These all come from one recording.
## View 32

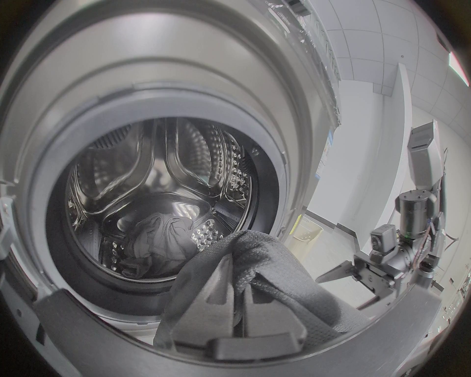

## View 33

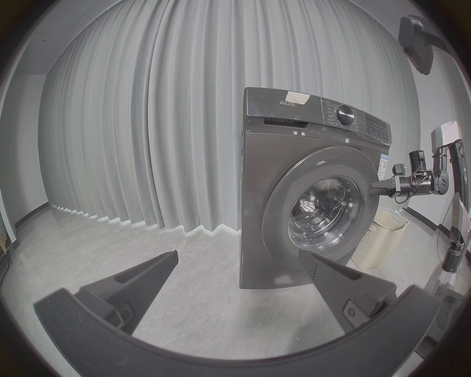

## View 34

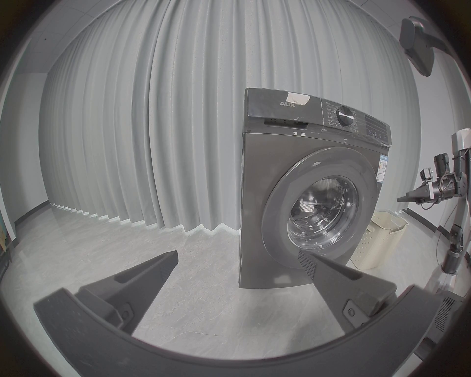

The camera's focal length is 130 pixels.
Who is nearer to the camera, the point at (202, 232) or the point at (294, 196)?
point at (294, 196)
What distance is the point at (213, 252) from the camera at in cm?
81.0
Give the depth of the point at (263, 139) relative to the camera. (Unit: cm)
31.6
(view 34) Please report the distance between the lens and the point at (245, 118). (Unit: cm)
30.0
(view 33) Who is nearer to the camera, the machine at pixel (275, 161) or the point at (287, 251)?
machine at pixel (275, 161)
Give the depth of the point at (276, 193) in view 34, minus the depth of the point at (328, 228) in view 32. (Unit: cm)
-148.5
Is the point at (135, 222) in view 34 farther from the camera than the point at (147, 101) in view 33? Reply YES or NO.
YES
